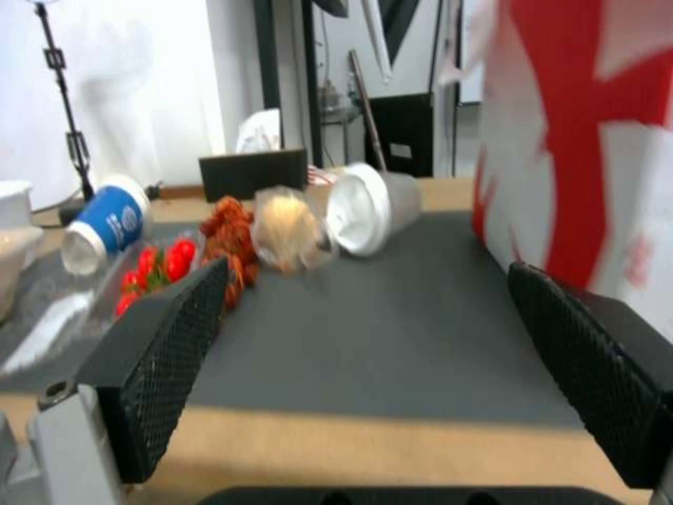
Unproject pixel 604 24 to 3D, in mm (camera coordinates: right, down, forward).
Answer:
(151, -97, 192)

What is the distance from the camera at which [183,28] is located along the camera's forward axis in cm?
79.9

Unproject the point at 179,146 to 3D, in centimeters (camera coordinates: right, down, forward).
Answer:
(-39.4, -19.7, 83.8)

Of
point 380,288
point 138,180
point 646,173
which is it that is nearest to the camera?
point 646,173

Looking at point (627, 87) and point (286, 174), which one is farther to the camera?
point (286, 174)

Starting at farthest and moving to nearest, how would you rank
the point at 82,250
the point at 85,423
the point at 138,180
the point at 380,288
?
1. the point at 138,180
2. the point at 82,250
3. the point at 380,288
4. the point at 85,423

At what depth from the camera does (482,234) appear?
1.378ft

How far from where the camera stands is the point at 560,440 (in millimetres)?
201

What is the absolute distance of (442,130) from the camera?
2646 mm

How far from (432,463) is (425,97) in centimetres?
257.9

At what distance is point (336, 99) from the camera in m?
1.969

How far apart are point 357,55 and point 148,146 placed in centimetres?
209.4

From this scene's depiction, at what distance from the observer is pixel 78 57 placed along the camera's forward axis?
0.860 meters

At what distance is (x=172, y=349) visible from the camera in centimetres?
8.6

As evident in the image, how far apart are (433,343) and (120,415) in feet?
0.835

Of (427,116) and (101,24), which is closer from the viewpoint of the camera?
(101,24)

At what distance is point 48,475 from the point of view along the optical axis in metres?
0.058

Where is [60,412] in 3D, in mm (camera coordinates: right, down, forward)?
(-52, 23, 63)

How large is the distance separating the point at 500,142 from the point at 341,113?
1.631 metres

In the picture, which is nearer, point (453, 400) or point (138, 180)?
point (453, 400)

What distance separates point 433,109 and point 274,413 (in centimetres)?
264.9

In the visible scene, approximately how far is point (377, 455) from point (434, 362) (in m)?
0.086

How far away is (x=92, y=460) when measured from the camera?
0.197 feet
